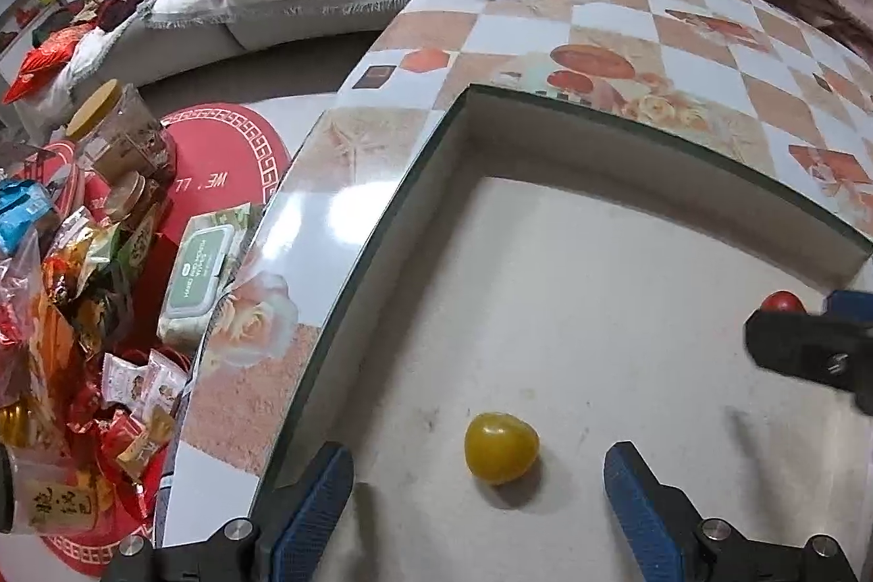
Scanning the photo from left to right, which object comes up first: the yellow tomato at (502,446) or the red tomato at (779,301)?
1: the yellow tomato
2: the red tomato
1: the yellow tomato
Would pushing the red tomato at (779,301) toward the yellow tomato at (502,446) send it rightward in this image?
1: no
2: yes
1: no
